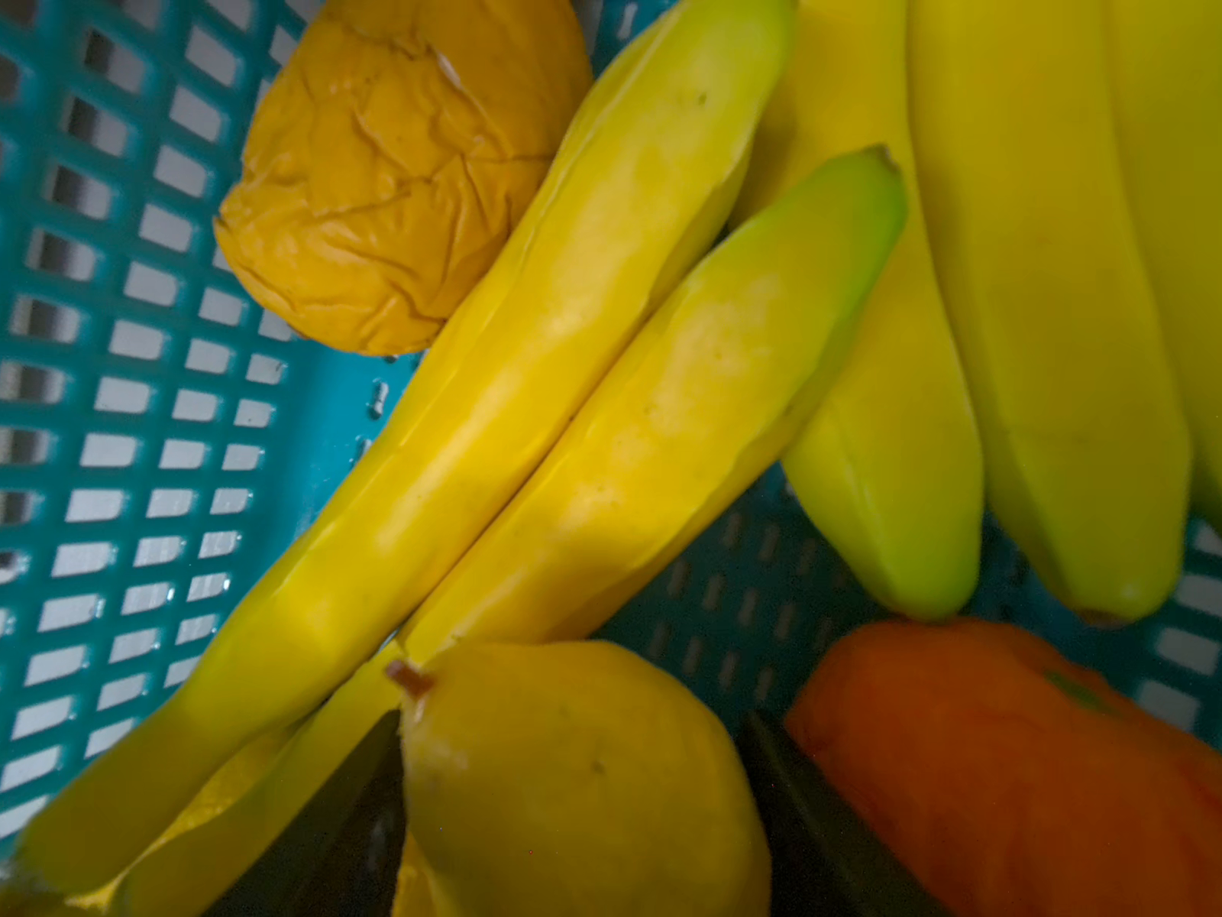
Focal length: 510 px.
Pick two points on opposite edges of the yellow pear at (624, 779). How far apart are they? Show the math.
True span ~ 4.7 cm
Edge pixels: (404, 779), (745, 779)
Apparent span = 745 - 404 = 341 px
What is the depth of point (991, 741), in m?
0.073
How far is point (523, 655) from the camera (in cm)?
7.5
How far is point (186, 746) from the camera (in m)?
0.092
